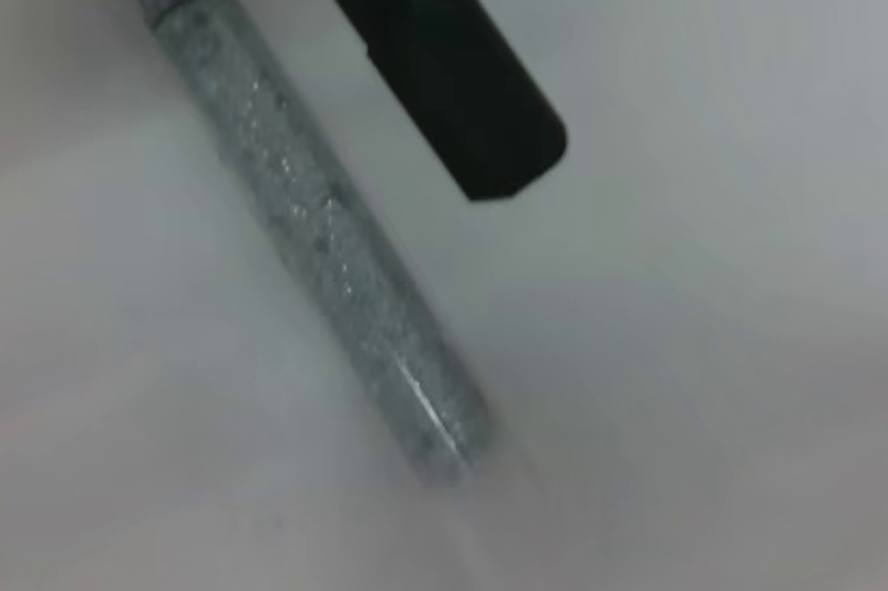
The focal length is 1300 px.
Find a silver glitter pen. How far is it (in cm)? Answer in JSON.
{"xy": [299, 194], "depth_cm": 19.1}
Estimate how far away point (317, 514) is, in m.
0.195
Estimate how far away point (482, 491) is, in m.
0.197
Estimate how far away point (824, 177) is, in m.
0.207
